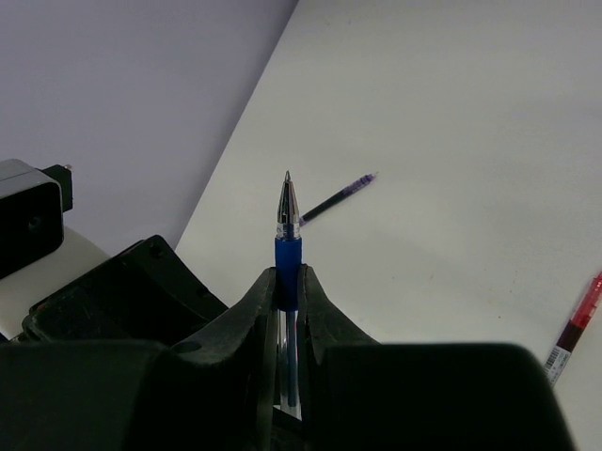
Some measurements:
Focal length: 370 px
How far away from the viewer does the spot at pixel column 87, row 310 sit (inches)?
6.3
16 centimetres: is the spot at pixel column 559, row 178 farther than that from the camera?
Yes
